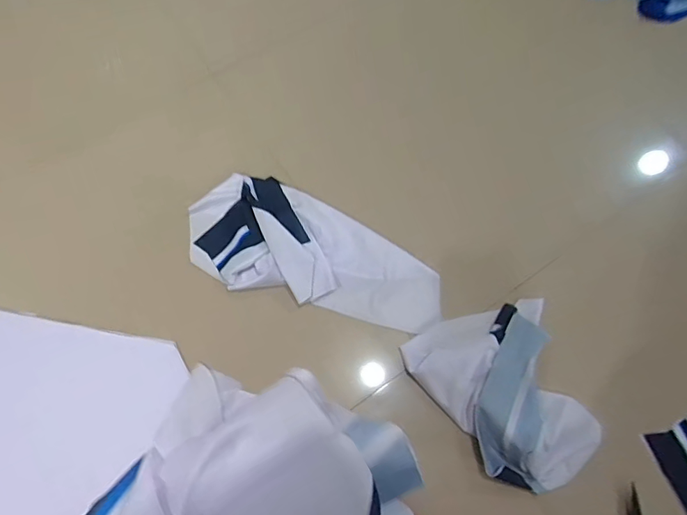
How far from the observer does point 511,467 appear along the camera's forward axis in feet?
2.071

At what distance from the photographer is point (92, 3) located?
89.6cm

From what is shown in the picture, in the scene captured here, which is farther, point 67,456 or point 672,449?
point 672,449

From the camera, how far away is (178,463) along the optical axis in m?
0.199

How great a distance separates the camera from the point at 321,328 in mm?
686

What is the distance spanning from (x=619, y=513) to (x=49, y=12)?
124.0 cm

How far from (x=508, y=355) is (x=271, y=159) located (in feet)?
1.599

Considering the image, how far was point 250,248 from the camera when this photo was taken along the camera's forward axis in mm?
700

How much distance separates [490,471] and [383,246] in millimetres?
332

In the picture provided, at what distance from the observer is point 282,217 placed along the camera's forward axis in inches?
27.65

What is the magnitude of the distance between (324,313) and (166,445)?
0.476 metres

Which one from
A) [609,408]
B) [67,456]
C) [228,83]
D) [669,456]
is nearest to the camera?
[67,456]

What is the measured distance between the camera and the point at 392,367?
673mm

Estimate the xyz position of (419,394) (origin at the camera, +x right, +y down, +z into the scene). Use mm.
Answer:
(104, 188, 661)

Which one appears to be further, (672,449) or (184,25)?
(184,25)

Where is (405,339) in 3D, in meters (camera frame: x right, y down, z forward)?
(0.088, 0.118, 0.686)

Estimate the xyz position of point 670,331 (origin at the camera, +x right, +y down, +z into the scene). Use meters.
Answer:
(0.466, 0.106, 0.707)

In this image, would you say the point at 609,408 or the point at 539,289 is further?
the point at 609,408

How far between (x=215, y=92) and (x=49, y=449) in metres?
0.600

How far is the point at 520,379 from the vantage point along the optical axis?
665 millimetres

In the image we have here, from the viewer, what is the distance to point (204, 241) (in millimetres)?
716

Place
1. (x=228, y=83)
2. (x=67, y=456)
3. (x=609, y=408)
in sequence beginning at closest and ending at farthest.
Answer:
(x=67, y=456) → (x=228, y=83) → (x=609, y=408)

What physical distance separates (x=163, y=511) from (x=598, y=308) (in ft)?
2.422
